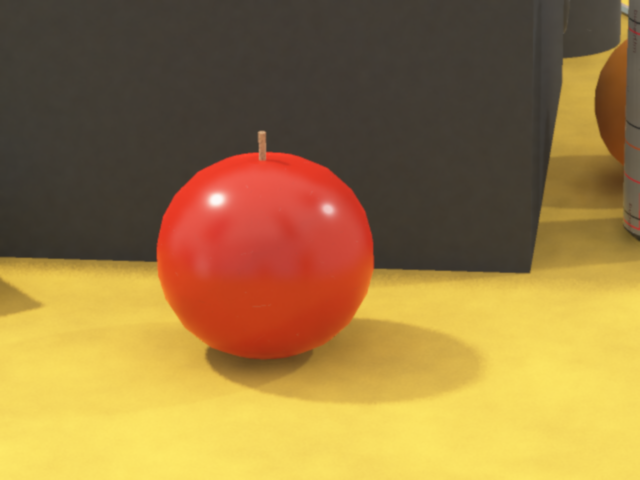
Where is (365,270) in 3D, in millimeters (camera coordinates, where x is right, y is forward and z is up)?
(16, 808, -11)

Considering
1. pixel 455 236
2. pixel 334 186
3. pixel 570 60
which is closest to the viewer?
pixel 334 186

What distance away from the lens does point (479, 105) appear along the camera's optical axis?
2.911 ft

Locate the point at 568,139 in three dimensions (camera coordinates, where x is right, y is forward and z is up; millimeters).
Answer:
(119, 1087, 48)

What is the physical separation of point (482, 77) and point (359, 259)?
4.64 inches

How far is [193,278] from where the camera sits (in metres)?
0.79

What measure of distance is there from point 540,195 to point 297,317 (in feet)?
0.71

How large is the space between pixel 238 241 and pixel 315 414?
0.07m

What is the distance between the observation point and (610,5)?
4.077ft

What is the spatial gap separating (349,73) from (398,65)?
0.02 meters

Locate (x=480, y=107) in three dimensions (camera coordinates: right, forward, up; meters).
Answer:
(0.063, 0.887, 0.052)

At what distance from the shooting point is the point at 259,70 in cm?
89.6

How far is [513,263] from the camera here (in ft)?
2.97

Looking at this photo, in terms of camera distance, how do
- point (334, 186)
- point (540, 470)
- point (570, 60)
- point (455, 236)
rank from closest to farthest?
1. point (540, 470)
2. point (334, 186)
3. point (455, 236)
4. point (570, 60)

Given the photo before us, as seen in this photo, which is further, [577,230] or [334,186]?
[577,230]

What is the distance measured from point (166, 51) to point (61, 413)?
7.15 inches

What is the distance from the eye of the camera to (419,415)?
0.77 m

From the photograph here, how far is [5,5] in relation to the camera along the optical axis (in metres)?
0.90

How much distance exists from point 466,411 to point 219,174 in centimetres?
12.2

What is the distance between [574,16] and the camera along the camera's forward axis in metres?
1.23

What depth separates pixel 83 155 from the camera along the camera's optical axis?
91.8 cm
